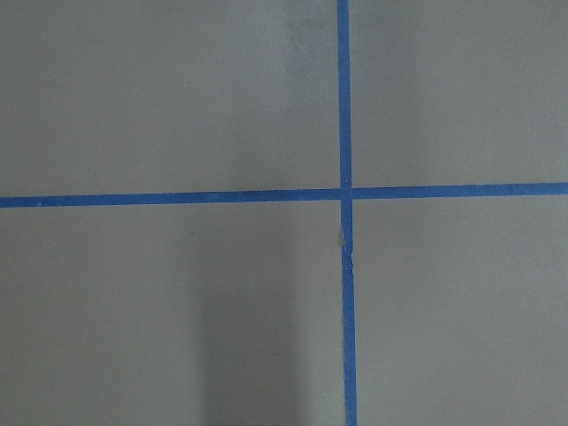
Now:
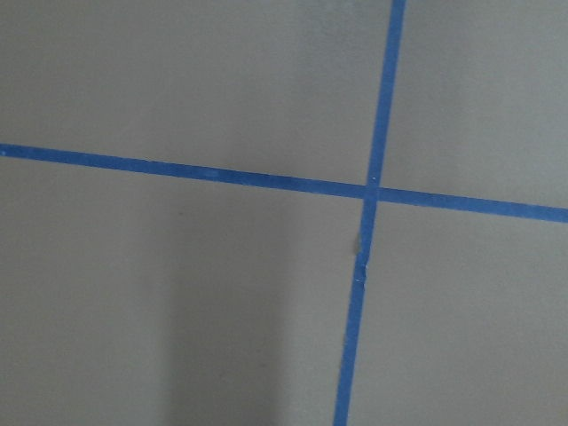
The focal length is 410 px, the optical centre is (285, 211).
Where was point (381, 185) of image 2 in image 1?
[353, 186]
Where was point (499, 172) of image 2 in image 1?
[448, 161]
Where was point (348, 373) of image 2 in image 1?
[350, 350]
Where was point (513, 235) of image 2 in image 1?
[469, 211]
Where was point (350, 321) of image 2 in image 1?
[345, 304]
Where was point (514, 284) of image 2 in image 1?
[478, 252]
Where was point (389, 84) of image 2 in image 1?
[347, 104]
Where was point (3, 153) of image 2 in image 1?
[40, 204]
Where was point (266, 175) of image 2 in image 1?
[258, 191]
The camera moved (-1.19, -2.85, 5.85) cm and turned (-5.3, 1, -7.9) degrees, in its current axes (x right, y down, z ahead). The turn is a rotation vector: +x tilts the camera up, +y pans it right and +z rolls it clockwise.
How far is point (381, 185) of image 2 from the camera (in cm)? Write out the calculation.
Same point in image 1: (353, 186)
Lens distortion: small
Corrected for the turn = (353, 186) rotated by (5.3, -1, 7.9) degrees = (352, 157)
Disparity in x = 352 − 381 = -29 px
Pixels from centre = 352 − 285 = 67 px
Depth = (focal length × move right − pixels from centre × move ahead) / disparity = (410 × (-1.19) − 67 × 5.85) / (-29) = (-487.9 − 391.95) / (-29) = -879.85 / (-29) = 30.3 cm
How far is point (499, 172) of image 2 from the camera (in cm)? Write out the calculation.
Same point in image 1: (448, 161)
Lens distortion: small
Corrected for the turn = (448, 161) rotated by (5.3, -1, 7.9) degrees = (450, 145)
Disparity in x = 450 − 499 = -49 px
Pixels from centre = 450 − 285 = 165 px
Depth = (focal length × move right − pixels from centre × move ahead) / disparity = (410 × (-1.19) − 165 × 5.85) / (-49) = (-487.9 − 965.25) / (-49) = -1453.15 / (-49) = 29.7 cm
